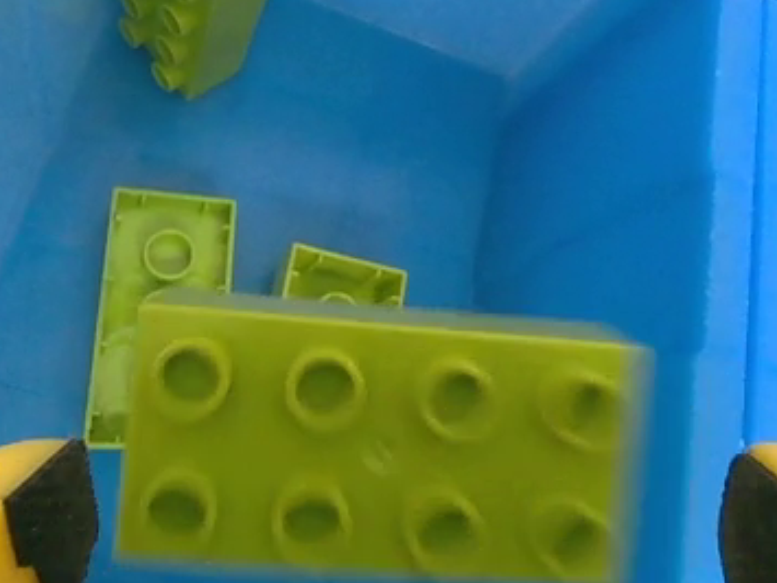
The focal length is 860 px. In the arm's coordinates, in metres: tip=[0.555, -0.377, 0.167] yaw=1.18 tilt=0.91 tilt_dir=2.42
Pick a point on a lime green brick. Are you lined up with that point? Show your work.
Lime green brick: pixel (377, 446)
Spot straight below the gripper: (409, 485)
Offset right in the picture ~ -0.005 m
Offset up in the picture ~ 0.003 m
Picture right, in the arm's axes = (cos(yaw), sin(yaw)) = (cos(1.18), sin(1.18)) = (0.381, 0.925)
Picture up, in the arm's axes = (-sin(yaw), cos(yaw)) = (-0.925, 0.381)
Move = offset right * picture right + offset up * picture up = -0.005 * (0.381, 0.925) + 0.003 * (-0.925, 0.381) = (-0.005, -0.003) m
Target = tip + move = (0.555, -0.377) + (-0.005, -0.003) = (0.550, -0.380) m
Distance to move = sqrt((-0.005)**2 + (-0.003)**2) = 0.006 m
Lined up (within 0.02 m)? 0.006 < 0.02, so yes
